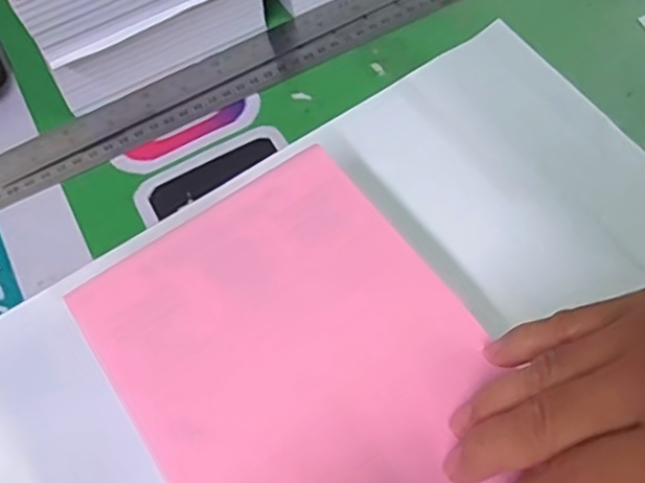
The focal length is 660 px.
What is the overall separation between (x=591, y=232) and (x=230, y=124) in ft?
0.720

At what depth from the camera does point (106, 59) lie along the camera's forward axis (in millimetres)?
392

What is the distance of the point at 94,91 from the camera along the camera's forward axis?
40.5 cm

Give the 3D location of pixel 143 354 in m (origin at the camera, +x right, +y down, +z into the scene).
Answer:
(-0.073, 0.046, 0.275)

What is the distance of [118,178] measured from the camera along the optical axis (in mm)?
389

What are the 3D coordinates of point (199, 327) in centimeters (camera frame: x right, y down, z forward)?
(-5.2, 3.6, 28.1)

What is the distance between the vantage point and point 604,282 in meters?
0.338

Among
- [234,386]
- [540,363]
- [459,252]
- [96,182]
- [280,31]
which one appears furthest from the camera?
[280,31]

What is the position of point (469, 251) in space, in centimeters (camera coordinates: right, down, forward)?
(8.0, 0.5, 35.4)

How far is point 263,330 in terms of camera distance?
0.279m

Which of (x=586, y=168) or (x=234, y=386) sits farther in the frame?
(x=586, y=168)

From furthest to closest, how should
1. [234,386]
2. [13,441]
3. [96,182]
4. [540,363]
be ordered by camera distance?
[96,182] → [13,441] → [234,386] → [540,363]

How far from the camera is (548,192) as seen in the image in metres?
0.365

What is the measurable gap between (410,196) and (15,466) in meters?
0.238

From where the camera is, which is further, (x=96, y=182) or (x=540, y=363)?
(x=96, y=182)

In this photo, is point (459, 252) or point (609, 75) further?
point (609, 75)

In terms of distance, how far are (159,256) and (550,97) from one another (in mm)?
252

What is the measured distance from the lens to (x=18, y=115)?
0.417 metres

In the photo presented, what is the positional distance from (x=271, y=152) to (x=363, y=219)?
0.114 m

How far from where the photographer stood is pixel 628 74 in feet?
1.319

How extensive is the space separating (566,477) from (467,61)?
0.280m

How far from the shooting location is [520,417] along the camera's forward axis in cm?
21.7

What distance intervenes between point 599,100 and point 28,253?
13.59 inches
